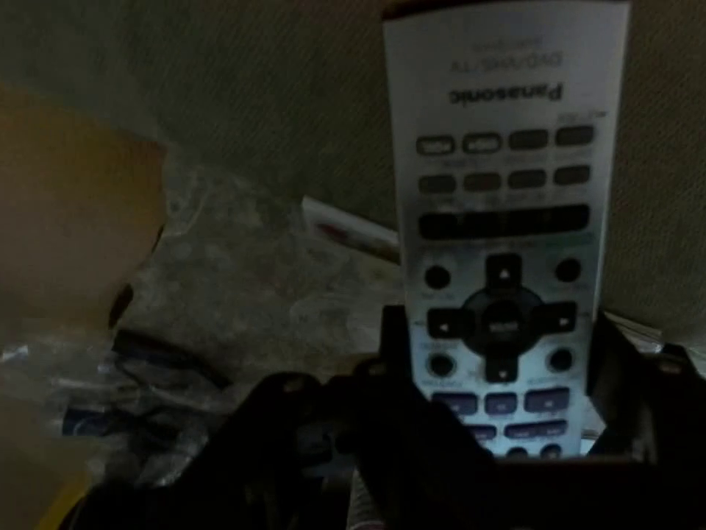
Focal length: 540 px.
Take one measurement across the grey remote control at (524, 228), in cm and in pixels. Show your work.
Real span ≈ 5.1 cm
Opposite edges: (399, 228), (604, 228)
Apparent span = 604 - 399 = 205 px
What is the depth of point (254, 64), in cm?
25.2
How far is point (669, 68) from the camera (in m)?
0.241
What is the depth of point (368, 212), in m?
0.302
